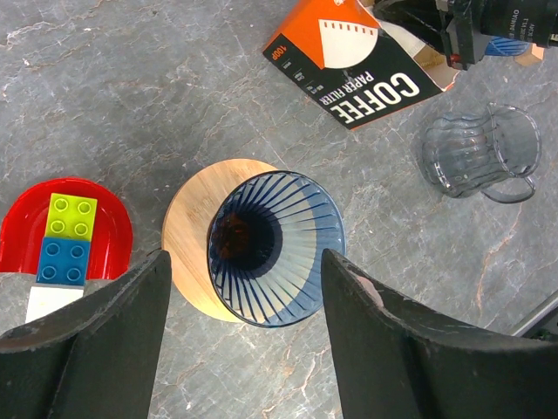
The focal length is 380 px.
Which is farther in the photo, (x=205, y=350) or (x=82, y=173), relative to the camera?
(x=205, y=350)

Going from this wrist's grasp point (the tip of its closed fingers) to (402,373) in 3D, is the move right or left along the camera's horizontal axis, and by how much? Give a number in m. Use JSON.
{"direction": "right", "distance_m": 0.037}

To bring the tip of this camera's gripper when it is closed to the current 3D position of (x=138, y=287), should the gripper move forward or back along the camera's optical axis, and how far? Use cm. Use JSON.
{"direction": "back", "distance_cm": 4.8}

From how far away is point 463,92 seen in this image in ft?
1.741

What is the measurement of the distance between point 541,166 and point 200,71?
53.7cm

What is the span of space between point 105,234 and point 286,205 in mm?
152

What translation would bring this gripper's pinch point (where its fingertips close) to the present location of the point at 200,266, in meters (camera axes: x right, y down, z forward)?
(-0.041, 0.021, 0.110)

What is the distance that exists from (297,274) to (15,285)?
0.745 feet

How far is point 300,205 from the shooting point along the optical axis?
0.261 meters

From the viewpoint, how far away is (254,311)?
0.772ft

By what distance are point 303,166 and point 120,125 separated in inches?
7.50

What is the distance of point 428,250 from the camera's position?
0.489 meters

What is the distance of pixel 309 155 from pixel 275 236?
15.5cm

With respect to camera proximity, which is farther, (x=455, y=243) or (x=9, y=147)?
(x=455, y=243)

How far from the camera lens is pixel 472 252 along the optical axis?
524mm

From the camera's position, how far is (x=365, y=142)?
0.452 m

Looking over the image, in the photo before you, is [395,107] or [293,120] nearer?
[395,107]

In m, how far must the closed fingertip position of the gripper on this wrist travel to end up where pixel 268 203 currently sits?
0.121

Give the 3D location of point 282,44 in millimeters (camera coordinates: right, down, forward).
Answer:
(3, -160, 367)

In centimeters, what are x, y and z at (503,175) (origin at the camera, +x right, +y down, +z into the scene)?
(24.9, -3.8, 43.7)

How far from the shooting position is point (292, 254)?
0.281 metres

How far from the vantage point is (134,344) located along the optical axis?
0.097 m

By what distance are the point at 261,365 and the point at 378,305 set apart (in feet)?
1.059

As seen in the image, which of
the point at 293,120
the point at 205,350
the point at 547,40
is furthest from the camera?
the point at 293,120

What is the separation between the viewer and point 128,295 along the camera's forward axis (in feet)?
0.308

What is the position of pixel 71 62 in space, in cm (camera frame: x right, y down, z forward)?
(-17.9, -12.7, 31.2)

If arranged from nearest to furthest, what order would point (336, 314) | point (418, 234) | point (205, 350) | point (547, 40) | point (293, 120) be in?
1. point (336, 314)
2. point (547, 40)
3. point (205, 350)
4. point (293, 120)
5. point (418, 234)
